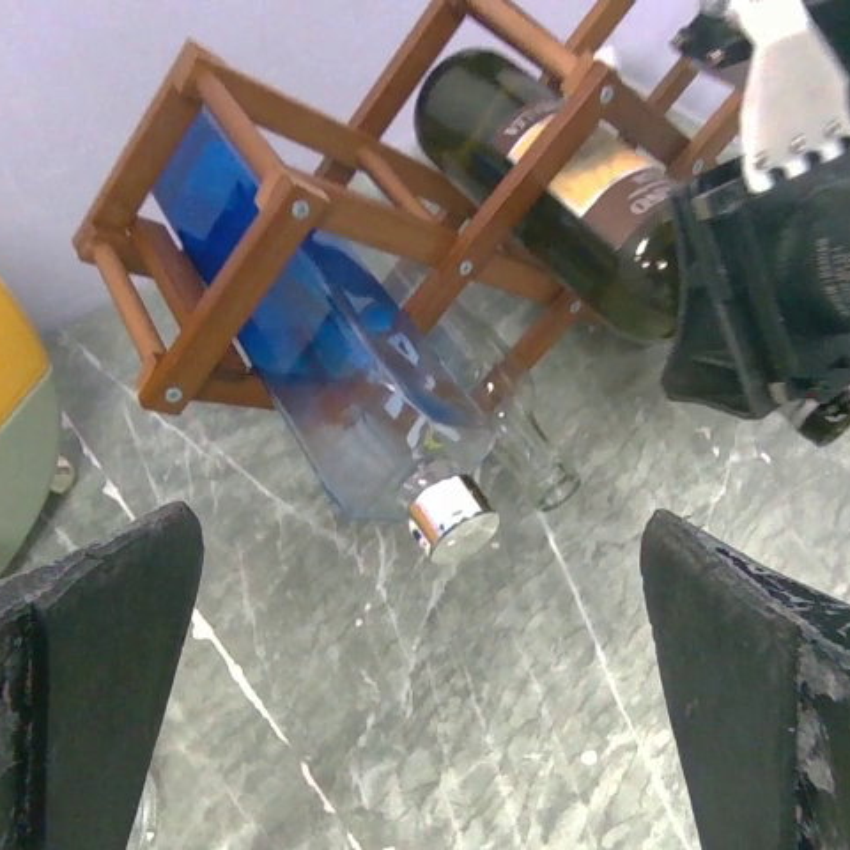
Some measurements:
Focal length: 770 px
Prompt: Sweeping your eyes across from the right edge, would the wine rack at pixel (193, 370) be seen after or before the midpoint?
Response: After.

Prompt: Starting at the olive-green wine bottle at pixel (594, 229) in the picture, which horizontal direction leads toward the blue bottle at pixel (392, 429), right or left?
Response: Left.

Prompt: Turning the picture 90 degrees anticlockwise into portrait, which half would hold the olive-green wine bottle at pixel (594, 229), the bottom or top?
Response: Top.

